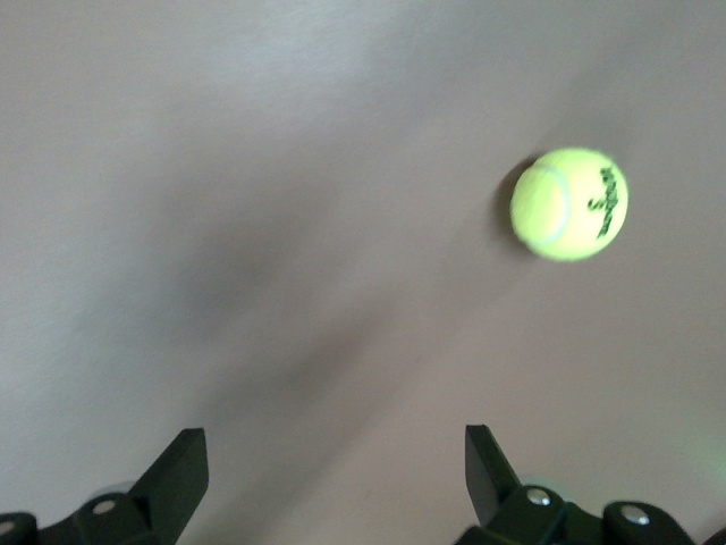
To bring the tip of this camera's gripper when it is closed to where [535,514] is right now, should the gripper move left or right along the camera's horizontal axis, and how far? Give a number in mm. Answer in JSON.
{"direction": "right", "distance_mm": 49}

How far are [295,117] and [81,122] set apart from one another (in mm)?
120

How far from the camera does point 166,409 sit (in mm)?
318

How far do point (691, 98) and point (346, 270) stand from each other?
27.1cm

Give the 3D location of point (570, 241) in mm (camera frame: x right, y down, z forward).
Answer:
(123, -20, 262)

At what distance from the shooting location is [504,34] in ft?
0.881

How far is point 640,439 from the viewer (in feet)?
1.385

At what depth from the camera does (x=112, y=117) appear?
0.808 feet

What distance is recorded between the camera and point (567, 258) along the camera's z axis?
27.6 cm

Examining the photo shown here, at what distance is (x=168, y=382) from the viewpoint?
31.1cm

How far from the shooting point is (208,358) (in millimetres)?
310

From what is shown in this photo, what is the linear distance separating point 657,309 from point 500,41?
0.258 m

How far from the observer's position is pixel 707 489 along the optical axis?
0.470m

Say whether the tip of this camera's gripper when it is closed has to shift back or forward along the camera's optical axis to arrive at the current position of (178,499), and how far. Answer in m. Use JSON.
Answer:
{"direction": "back", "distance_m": 0.038}

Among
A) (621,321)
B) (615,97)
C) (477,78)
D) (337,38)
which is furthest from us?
(621,321)

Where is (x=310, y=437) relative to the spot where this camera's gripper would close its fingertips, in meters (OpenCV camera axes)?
(-0.033, 0.071, 0.186)

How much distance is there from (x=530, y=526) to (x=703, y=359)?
0.413 m

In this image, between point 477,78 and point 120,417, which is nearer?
point 477,78

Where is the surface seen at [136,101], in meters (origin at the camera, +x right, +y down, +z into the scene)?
(-0.129, -0.097, 0.246)

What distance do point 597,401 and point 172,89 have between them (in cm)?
41.4

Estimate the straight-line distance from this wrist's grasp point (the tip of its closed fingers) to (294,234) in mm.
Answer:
156

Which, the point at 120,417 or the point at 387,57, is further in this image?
the point at 120,417

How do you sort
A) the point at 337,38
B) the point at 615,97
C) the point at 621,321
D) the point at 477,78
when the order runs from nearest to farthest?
the point at 337,38, the point at 477,78, the point at 615,97, the point at 621,321

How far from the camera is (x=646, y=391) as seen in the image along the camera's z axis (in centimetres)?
40.0

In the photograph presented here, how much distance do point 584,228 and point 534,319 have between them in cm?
11.2

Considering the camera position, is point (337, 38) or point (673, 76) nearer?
point (337, 38)

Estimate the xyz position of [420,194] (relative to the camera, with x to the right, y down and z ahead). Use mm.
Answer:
(37, -53, 295)
